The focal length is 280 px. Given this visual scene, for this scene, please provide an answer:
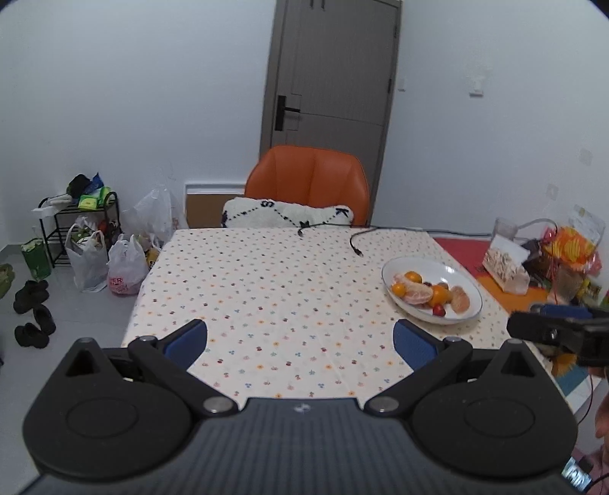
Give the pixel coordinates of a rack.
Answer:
[58,235]

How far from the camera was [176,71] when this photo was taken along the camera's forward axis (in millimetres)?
1372

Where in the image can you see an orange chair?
[308,179]

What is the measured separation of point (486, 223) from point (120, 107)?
2.182m

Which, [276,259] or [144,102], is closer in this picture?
[276,259]

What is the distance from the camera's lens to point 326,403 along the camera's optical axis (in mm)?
61

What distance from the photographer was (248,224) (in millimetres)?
983

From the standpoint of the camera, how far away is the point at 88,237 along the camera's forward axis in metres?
1.378

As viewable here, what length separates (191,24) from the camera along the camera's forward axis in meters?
1.234

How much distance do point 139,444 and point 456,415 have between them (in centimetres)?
6.9

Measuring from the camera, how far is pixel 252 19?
1306mm

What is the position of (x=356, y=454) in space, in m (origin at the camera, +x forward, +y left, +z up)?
(0.044, -0.010, -0.039)

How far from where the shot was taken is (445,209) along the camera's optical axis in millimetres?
1331

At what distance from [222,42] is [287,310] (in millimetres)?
1738

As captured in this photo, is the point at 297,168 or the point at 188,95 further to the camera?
the point at 188,95

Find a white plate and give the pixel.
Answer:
[449, 270]

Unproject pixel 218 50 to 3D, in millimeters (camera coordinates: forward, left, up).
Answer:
(1373, 519, 1271)

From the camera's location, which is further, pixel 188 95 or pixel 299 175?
pixel 188 95

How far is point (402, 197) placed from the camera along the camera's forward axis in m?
1.723

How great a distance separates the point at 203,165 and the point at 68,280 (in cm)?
130.3
